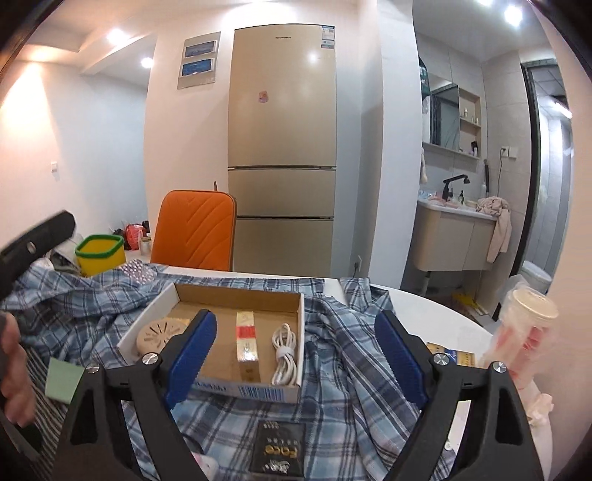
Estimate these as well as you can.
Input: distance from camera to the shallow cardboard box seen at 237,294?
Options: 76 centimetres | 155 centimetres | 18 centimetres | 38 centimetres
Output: 38 centimetres
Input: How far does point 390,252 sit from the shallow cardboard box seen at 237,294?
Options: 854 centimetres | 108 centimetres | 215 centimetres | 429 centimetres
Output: 108 centimetres
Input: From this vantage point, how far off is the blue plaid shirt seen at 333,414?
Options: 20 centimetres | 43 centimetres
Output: 20 centimetres
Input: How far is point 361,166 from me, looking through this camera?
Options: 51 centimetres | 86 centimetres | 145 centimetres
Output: 145 centimetres
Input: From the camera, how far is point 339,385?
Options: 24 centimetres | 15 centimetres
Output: 24 centimetres
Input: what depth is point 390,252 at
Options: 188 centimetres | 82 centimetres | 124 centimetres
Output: 124 centimetres
